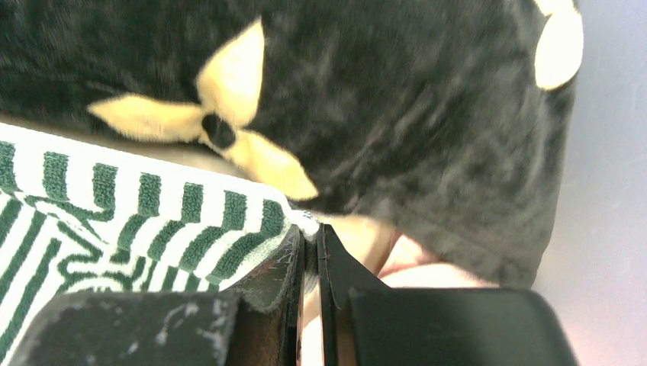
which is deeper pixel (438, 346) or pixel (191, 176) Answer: pixel (191, 176)
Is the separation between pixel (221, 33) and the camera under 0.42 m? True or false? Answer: true
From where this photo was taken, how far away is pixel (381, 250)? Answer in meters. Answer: 0.318 m
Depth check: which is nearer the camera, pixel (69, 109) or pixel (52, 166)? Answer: pixel (52, 166)
